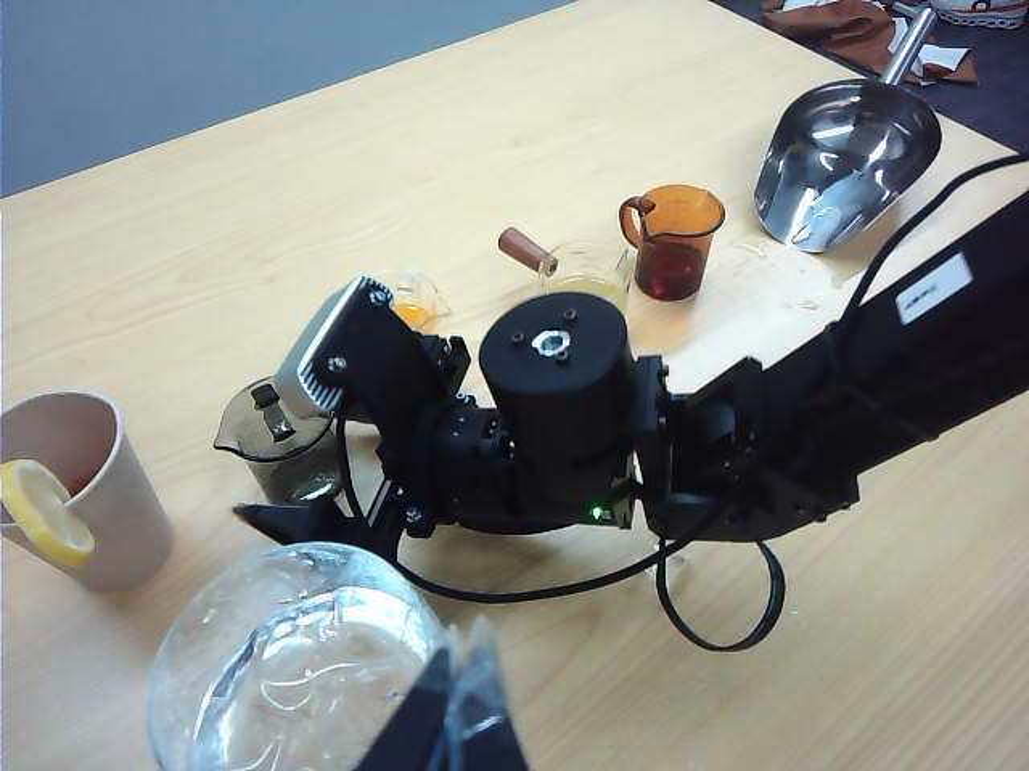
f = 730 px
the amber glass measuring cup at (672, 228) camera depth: 0.507 m.
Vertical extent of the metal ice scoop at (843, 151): 0.057 m.
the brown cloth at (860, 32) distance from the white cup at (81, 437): 2.893 m.
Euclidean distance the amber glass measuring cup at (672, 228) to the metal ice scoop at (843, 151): 0.204 m.
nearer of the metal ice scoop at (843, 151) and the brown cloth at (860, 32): The metal ice scoop.
